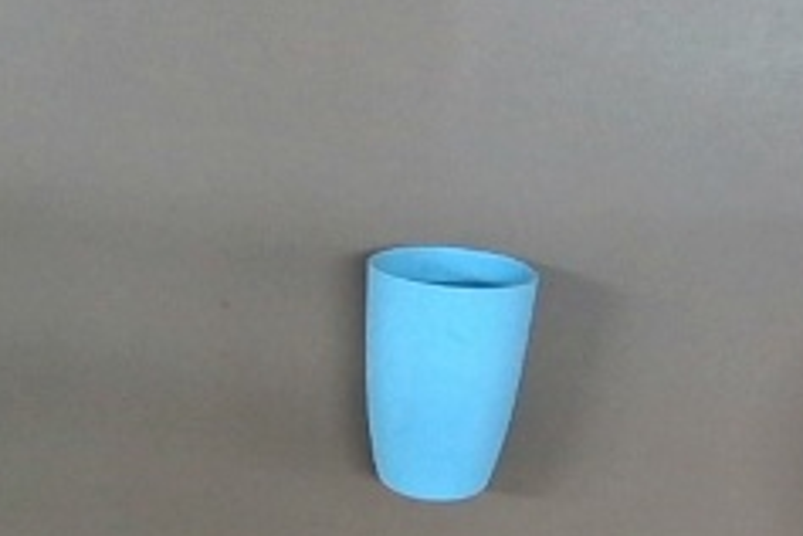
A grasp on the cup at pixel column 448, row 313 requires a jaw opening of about 70 mm.
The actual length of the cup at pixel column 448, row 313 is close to 119 mm.
